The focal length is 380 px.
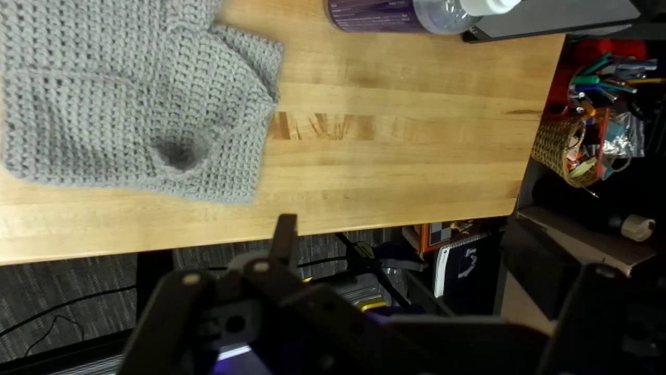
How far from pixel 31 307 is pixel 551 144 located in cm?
154.2

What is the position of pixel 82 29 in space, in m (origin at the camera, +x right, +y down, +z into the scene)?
(-0.159, -0.100, 0.243)

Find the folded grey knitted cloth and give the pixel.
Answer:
[129, 104]

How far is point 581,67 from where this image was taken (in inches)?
30.01

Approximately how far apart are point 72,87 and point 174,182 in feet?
0.32

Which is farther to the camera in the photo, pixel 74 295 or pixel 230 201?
pixel 74 295

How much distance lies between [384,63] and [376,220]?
17.0 cm

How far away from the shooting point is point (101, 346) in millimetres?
416

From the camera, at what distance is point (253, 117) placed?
0.30m

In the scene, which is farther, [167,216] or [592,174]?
[592,174]

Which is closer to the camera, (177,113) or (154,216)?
(177,113)

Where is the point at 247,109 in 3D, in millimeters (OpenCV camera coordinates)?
(-68, -62, 302)

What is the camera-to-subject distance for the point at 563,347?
0.08 metres

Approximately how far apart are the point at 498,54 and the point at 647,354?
1.258ft

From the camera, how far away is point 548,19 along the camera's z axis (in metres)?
0.28

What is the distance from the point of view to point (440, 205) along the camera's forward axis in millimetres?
468

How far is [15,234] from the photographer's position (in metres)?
0.29

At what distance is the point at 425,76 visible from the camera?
39.8 centimetres
